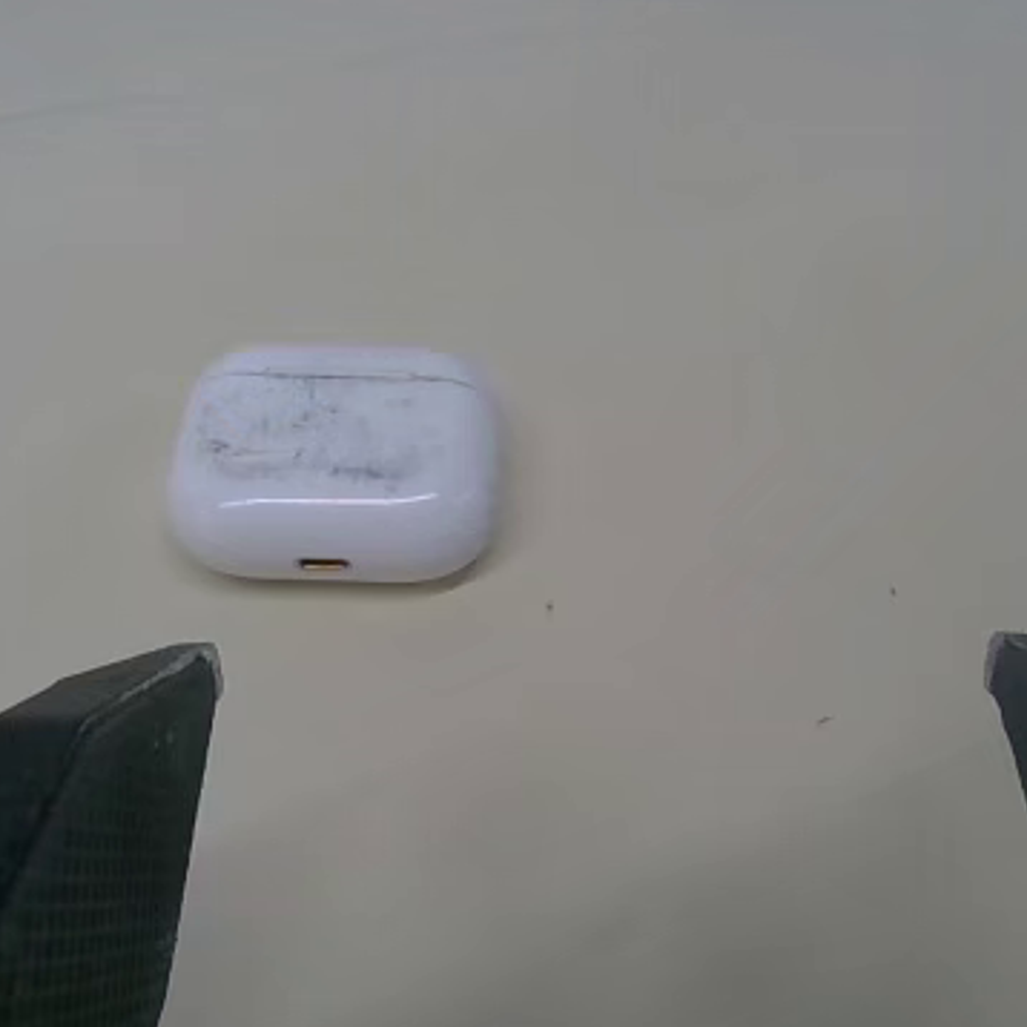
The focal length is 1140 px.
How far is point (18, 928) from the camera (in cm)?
6.3
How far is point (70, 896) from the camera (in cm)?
6.8
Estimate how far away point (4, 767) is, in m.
0.069
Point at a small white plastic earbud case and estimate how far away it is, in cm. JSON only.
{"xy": [328, 466], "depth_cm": 16.2}
